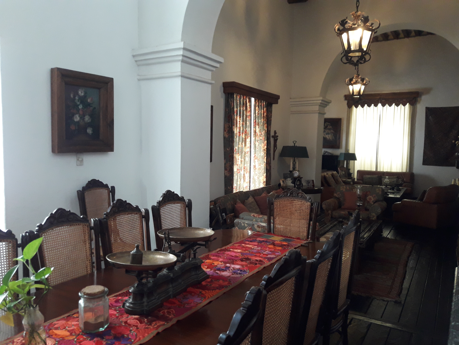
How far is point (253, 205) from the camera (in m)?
5.317
